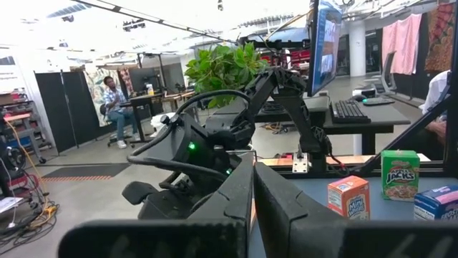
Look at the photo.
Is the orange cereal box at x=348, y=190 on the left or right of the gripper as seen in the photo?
Right.
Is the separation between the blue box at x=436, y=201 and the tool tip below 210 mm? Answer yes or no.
No.
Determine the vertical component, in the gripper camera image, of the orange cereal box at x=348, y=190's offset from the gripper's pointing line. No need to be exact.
207 mm down.
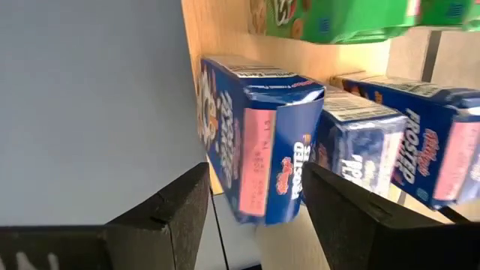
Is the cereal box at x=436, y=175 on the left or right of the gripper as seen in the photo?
Right.
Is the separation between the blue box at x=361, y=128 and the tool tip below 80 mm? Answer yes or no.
Yes.
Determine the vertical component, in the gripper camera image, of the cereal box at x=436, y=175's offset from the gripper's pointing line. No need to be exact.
23 mm down.
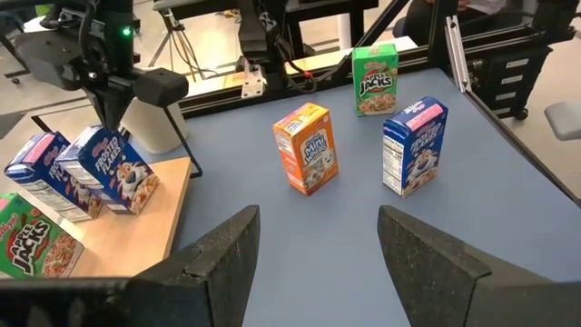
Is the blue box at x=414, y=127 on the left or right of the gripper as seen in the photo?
Right.
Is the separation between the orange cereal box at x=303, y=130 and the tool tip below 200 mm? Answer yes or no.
No.
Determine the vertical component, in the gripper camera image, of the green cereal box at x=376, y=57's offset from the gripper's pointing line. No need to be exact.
59 mm up.
